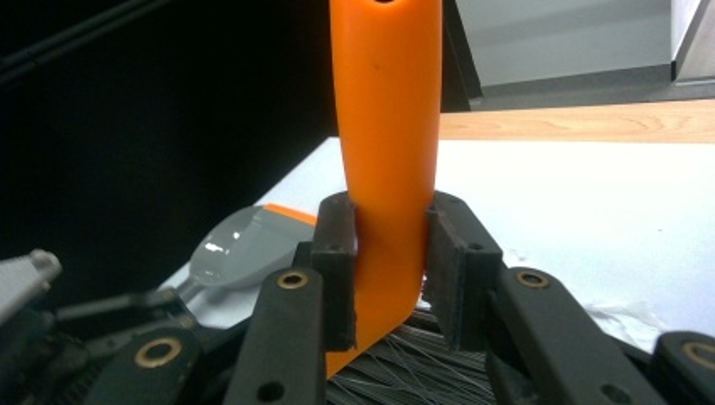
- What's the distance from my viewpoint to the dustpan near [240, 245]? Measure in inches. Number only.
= 19.5
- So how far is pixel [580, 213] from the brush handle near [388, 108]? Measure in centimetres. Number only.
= 26.5
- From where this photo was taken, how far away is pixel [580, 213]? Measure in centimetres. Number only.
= 28.6
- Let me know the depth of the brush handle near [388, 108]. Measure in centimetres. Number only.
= 8.3
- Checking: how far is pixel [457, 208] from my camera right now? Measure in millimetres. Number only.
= 95
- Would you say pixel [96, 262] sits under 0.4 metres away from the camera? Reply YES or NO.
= NO
